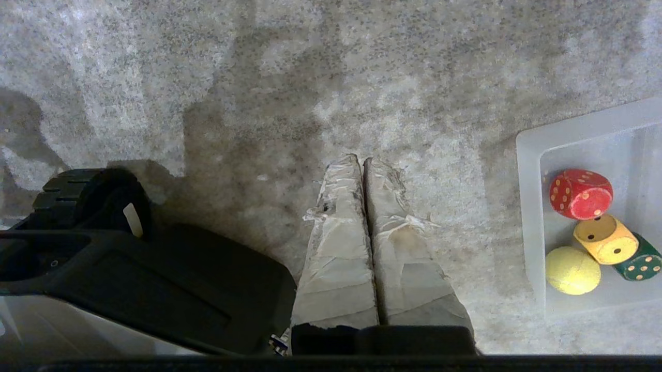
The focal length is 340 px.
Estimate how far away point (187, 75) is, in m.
0.397
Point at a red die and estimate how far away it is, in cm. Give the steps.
Location: (580, 193)
Edges: (575, 219), (586, 170)
Size in the image = √((586 − 575)² + (219 − 170)²) = 50 px
True size ≈ 6.3 cm
Depth = focal length × true size ÷ size in the image = 340 × 6.3 ÷ 50 = 42.8 cm
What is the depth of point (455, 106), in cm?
39.8
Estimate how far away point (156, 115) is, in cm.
42.3
